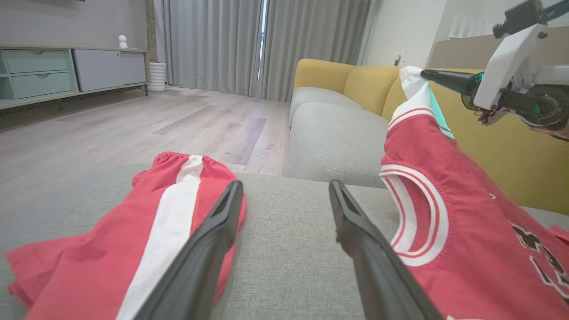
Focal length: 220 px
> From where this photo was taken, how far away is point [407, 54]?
187cm from the camera.
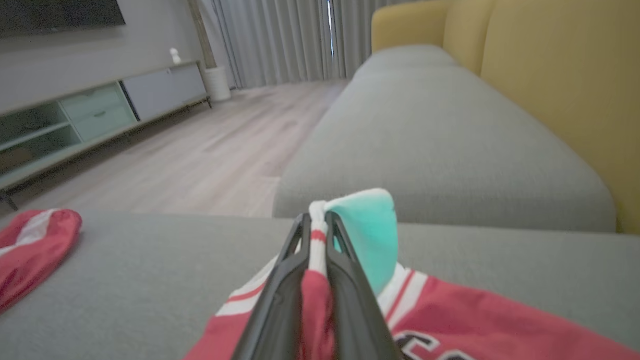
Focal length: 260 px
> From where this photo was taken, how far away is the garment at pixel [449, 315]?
15cm from the camera.
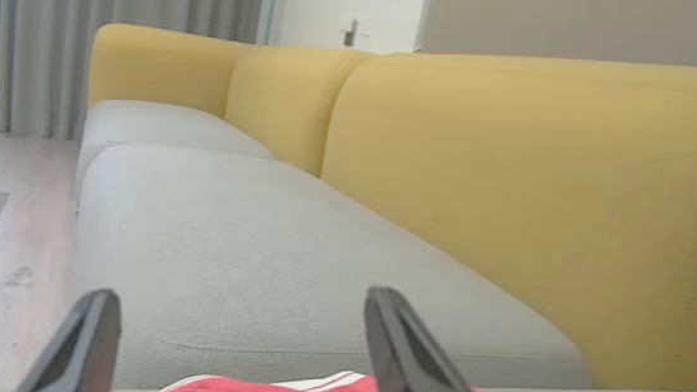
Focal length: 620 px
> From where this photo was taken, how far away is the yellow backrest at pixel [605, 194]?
85cm from the camera.
